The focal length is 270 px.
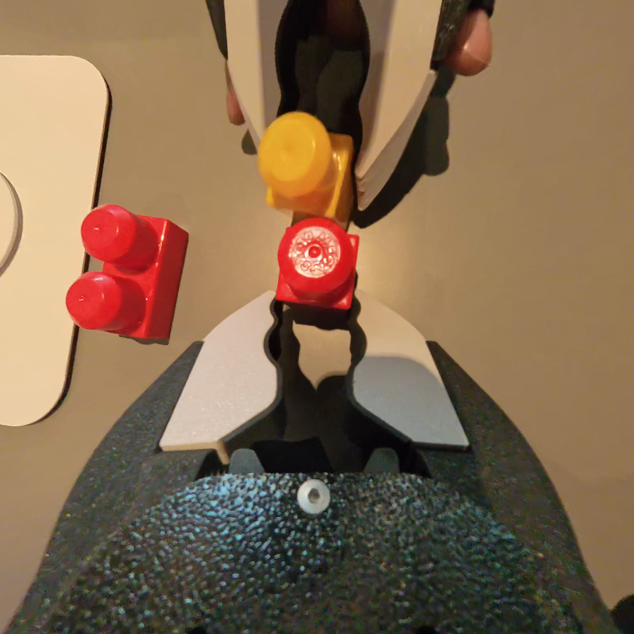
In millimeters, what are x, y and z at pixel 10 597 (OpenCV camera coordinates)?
(-174, 159, 151)

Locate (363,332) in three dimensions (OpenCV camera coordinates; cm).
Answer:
(1.7, 0.6, 9.6)

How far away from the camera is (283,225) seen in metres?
0.152

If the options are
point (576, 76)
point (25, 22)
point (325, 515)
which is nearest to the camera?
point (325, 515)

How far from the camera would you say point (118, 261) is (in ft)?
0.409

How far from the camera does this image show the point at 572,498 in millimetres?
130

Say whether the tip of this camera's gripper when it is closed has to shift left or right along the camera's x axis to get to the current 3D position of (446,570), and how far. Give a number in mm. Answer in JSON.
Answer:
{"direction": "right", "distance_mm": 21}

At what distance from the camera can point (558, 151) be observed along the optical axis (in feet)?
0.461

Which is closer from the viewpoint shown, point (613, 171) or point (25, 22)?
point (613, 171)

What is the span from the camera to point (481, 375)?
0.450 feet

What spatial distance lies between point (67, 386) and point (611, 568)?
11.77 inches

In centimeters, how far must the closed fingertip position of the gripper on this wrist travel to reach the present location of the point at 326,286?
5.1

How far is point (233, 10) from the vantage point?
96 millimetres

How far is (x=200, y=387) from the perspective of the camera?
75 mm

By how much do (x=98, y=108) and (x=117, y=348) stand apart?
0.148 meters

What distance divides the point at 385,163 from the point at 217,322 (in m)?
0.116

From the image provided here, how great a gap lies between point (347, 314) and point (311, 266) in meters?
0.060

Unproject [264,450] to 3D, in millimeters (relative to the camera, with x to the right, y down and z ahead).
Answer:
(-28, 73, 145)

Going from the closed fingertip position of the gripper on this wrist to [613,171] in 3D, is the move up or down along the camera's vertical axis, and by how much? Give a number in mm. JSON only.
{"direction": "up", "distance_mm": 64}

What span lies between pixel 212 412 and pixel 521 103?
210 millimetres

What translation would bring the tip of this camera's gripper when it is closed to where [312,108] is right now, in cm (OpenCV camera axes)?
(-0.2, -10.9, 1.1)

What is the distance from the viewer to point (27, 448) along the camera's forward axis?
0.512 feet

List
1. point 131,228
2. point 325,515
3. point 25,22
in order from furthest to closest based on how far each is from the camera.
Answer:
point 25,22 → point 131,228 → point 325,515

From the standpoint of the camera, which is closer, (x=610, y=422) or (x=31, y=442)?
(x=610, y=422)

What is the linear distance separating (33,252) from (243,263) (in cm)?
12.9

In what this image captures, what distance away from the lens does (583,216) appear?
0.137m

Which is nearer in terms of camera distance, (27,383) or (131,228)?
(131,228)
